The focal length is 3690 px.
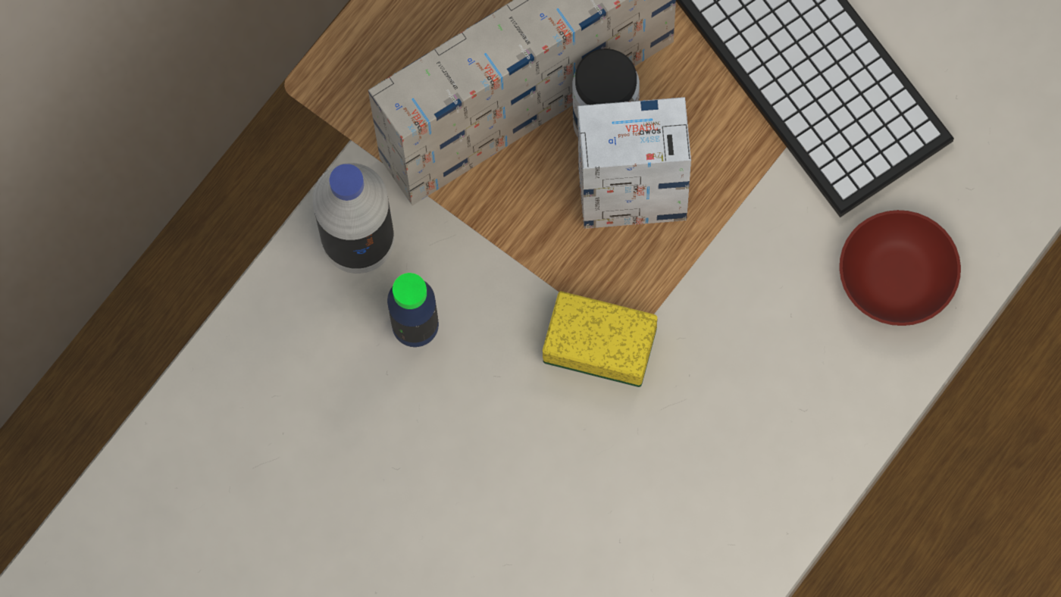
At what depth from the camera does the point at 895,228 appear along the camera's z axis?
340.0cm

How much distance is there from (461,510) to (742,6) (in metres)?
0.55

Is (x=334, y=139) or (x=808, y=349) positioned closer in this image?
(x=808, y=349)

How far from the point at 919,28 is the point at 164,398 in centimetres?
78.7

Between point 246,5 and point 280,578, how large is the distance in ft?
3.23

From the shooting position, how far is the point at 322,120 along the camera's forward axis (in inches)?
173.13

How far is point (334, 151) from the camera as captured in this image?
438.6cm

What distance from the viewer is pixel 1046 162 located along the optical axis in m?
3.43

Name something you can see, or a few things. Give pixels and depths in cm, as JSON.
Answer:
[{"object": "keyboard", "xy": [824, 91], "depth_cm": 343.8}, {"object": "sponge", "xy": [599, 339], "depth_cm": 335.0}]

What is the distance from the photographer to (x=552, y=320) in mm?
3356

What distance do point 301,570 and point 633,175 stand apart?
466 mm

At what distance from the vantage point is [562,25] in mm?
3282

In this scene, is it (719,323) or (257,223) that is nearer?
(719,323)

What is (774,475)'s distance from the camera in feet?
10.99

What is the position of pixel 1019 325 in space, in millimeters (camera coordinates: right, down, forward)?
(571, 31, 4308)

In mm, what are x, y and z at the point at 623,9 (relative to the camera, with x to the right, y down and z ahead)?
(83, -259, 3306)

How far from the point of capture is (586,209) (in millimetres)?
3367
